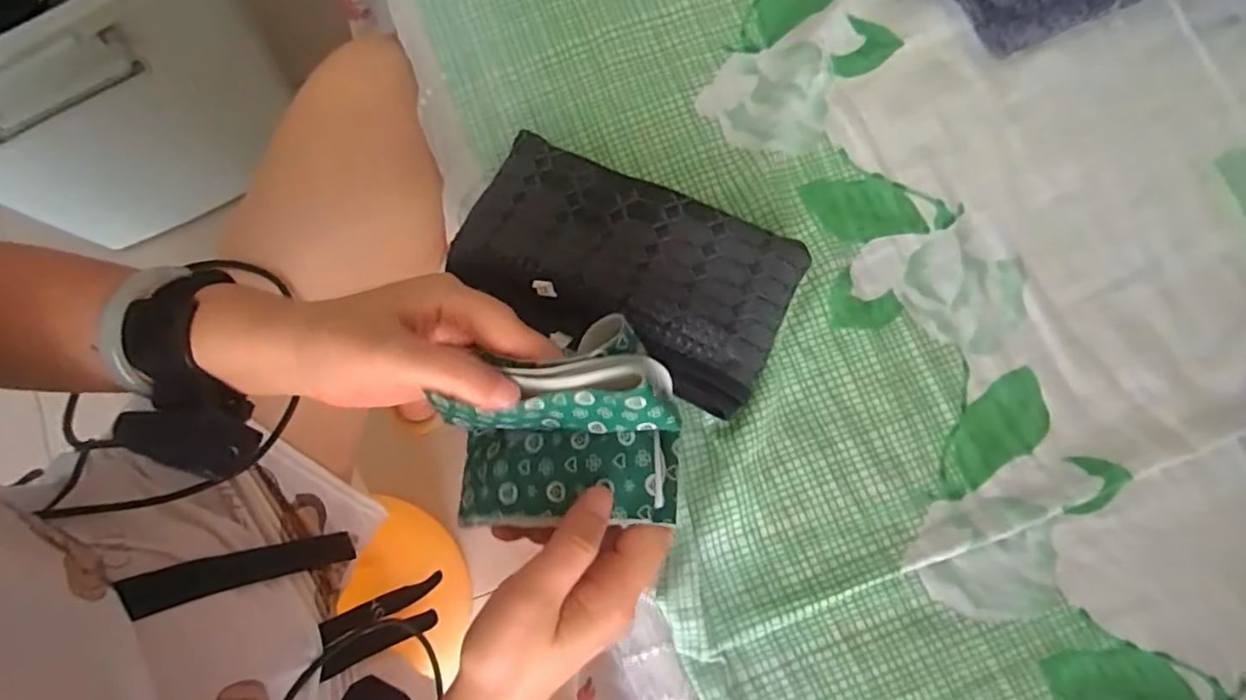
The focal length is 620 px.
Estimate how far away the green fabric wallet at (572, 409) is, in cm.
28.1
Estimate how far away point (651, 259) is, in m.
0.332
